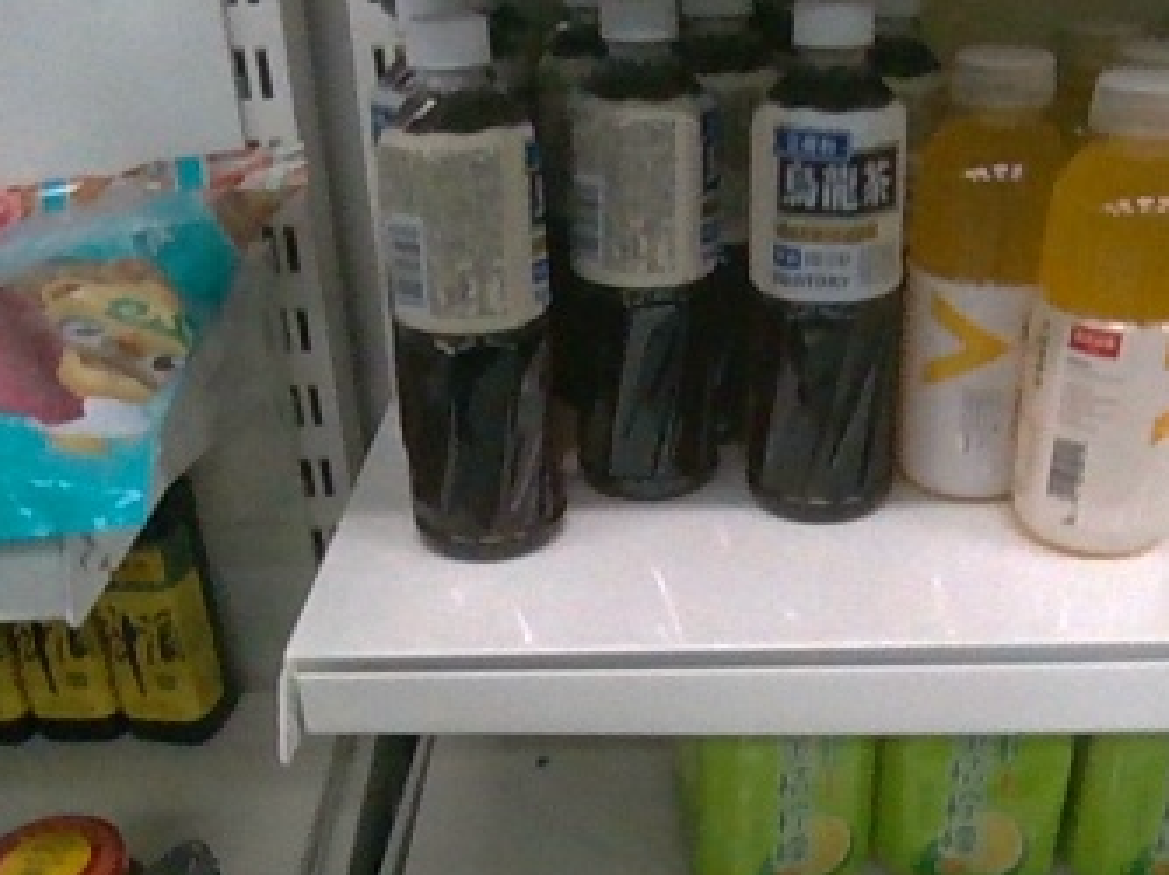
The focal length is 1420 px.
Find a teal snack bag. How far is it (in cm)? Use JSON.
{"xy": [967, 803], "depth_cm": 73.6}
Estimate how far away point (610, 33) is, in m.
0.55
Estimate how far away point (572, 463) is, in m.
0.66
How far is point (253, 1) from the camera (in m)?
0.75
